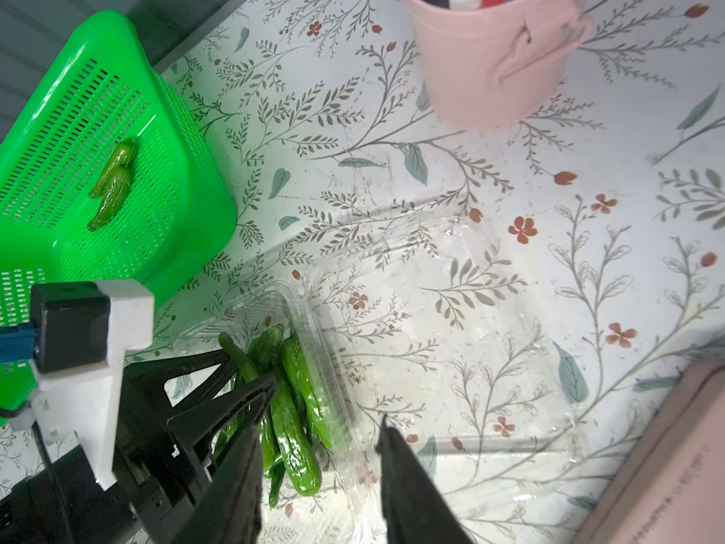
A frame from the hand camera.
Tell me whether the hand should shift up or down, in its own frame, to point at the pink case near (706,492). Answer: down
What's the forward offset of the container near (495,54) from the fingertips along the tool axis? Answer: 13.4 cm
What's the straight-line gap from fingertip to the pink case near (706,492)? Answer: 19.9 cm
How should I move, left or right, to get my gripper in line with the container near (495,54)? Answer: right
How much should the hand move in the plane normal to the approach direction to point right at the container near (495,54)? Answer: 8.8 cm right, 10.0 cm up
